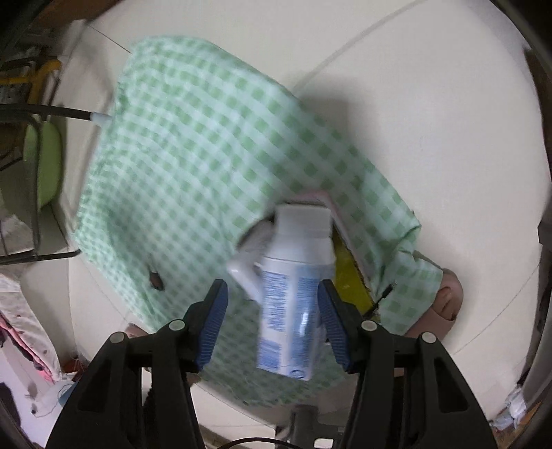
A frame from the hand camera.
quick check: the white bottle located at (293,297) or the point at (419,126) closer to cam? white bottle located at (293,297)
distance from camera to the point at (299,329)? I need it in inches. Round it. 5
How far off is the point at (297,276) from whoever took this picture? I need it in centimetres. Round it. 13
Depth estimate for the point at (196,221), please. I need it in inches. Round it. 12
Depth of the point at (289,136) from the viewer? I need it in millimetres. 235
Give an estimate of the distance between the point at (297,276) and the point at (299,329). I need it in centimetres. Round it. 4
